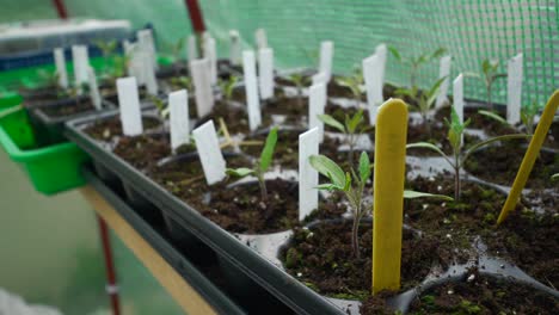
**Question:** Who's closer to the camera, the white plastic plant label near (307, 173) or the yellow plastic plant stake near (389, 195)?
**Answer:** The yellow plastic plant stake.

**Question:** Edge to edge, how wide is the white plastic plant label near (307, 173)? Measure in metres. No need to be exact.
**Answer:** Approximately 0.01 m.

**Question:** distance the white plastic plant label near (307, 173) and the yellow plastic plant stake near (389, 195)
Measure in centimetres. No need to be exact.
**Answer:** Approximately 10 cm.

